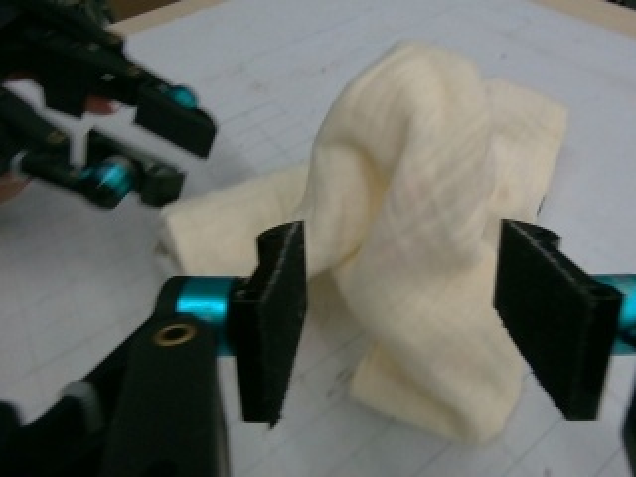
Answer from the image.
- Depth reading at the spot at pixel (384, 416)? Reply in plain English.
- In this image, the depth of the spot at pixel (384, 416) is roughly 6.7 inches.
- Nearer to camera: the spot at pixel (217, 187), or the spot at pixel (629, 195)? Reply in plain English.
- When the spot at pixel (217, 187) and the spot at pixel (629, 195) are compared by distance to the camera, the closer is the spot at pixel (629, 195).
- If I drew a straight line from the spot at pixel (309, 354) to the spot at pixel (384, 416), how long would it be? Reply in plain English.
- A straight line from the spot at pixel (309, 354) to the spot at pixel (384, 416) would be 1.7 inches long.
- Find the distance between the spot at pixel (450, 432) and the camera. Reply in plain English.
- The spot at pixel (450, 432) lies at roughly 6.1 inches from the camera.
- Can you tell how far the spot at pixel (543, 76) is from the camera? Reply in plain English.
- The z-distance from the camera to the spot at pixel (543, 76) is 11.9 inches.
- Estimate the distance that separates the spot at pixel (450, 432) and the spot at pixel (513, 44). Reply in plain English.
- The distance separating the spot at pixel (450, 432) and the spot at pixel (513, 44) is roughly 12.3 inches.
